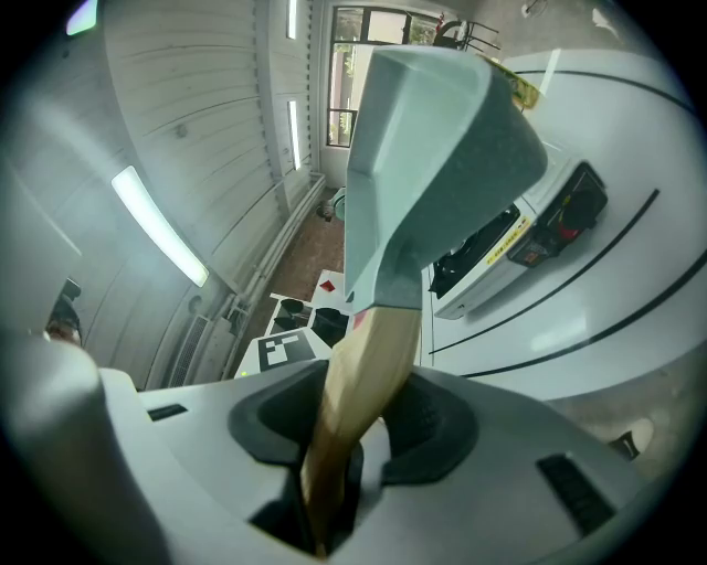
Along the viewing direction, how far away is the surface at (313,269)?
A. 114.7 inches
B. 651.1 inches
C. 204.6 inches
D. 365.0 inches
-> A.
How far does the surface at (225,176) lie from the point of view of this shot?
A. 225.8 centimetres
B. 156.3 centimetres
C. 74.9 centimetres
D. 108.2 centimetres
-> B.
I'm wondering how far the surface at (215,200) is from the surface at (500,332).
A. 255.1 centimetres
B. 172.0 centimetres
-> A.
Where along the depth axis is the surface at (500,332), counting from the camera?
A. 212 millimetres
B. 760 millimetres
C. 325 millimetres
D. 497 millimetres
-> A.
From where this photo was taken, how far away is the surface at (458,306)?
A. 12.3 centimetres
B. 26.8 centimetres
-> B.
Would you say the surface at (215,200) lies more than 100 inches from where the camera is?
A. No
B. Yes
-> A.
